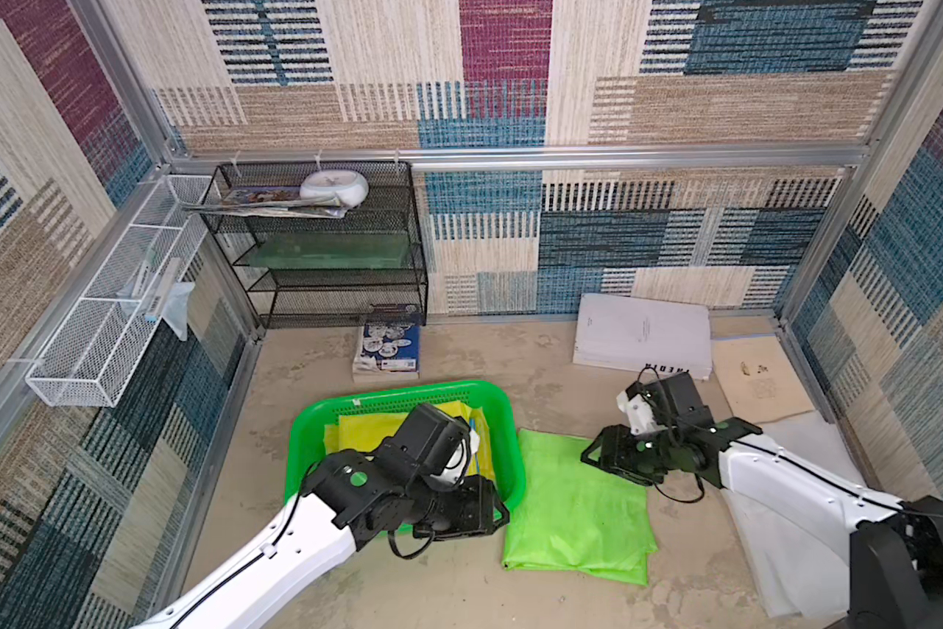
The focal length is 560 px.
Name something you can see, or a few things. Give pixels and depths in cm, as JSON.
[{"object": "black wire mesh shelf", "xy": [343, 241], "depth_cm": 108.4}, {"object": "magazines on shelf", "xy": [285, 204], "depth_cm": 80.7}, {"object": "beige paper booklet", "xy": [757, 384], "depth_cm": 111.2}, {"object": "white round object on shelf", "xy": [349, 188], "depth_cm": 89.9}]
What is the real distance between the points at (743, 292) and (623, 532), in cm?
64.1
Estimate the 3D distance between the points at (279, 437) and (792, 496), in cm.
85.6
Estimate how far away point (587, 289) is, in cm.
122.0
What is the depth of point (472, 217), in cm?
107.7
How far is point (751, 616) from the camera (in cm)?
83.1
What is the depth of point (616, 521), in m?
0.91
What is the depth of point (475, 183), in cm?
102.2
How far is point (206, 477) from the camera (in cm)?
104.8
